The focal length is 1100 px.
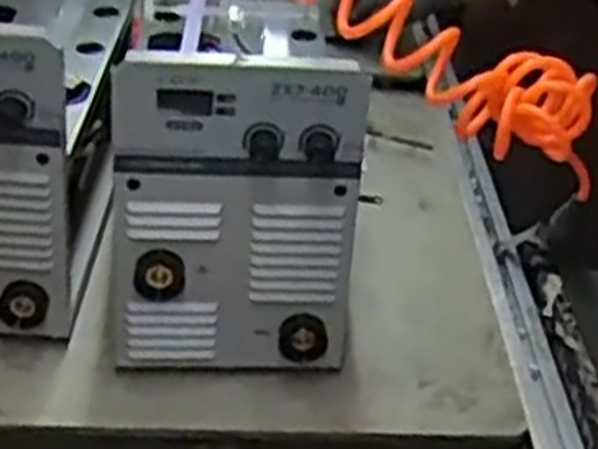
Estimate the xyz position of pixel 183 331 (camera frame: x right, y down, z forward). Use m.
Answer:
(-0.091, 0.084, 0.882)

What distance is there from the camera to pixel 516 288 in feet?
3.447

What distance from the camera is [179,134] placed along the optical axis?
785 mm

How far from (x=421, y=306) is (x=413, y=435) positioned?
178 mm

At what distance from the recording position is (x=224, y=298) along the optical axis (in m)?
0.864

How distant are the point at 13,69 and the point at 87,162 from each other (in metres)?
0.210

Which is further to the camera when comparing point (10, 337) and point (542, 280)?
point (542, 280)

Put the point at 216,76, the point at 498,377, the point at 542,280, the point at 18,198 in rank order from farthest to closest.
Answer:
the point at 542,280, the point at 498,377, the point at 18,198, the point at 216,76

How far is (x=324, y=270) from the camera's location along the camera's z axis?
0.860m

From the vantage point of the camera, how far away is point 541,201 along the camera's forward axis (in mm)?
1234

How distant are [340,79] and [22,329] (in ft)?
1.130

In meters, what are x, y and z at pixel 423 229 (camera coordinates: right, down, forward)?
(0.130, 0.005, 1.146)

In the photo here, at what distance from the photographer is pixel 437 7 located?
1505 mm

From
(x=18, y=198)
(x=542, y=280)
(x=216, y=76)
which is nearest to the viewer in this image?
(x=216, y=76)

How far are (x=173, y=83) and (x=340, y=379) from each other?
292 millimetres

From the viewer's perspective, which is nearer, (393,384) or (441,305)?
(393,384)

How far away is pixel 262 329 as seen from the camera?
0.887m

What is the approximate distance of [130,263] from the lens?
856 mm

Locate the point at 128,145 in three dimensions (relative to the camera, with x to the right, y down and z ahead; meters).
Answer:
(-0.122, -0.057, 0.791)

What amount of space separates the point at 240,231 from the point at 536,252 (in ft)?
1.167

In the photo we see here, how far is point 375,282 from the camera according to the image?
1.007 m

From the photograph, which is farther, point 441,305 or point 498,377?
point 441,305

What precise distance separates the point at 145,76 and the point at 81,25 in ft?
1.246
